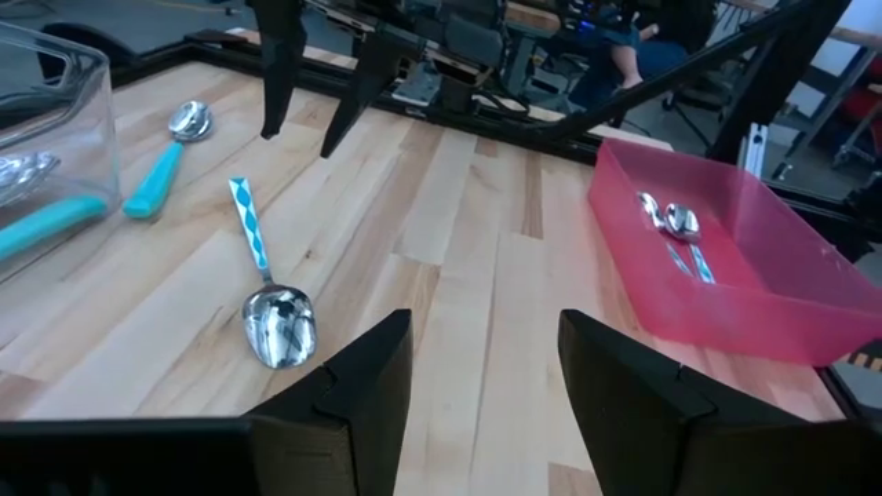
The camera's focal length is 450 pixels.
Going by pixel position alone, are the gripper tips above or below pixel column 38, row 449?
above

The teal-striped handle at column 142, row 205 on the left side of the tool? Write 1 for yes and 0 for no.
1

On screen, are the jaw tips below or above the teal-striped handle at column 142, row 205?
below

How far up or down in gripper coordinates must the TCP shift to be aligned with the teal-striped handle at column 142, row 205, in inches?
1.0 inches down

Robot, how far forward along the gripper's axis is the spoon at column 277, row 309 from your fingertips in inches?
around 6.0 inches

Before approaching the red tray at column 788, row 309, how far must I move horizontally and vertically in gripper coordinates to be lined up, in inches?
9.5 inches to the right and 3.7 inches down

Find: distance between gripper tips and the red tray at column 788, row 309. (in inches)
around 12.8 inches

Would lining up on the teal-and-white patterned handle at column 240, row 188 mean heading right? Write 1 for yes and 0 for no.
0

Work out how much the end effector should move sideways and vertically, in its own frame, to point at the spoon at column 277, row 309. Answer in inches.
4.5 inches to the left and 2.9 inches down

